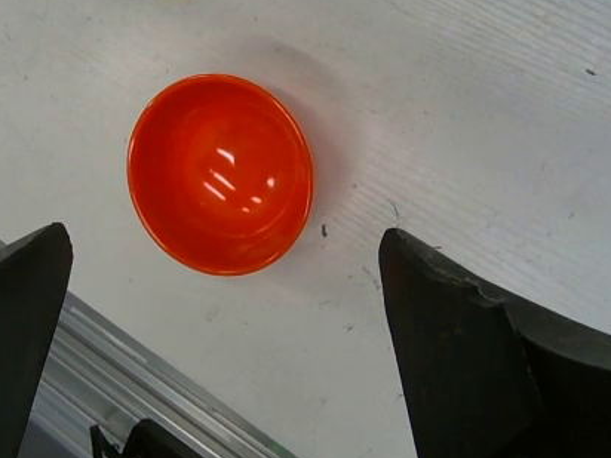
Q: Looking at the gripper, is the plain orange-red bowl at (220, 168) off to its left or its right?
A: Left
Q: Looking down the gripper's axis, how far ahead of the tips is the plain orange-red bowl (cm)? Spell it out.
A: Fourteen centimetres
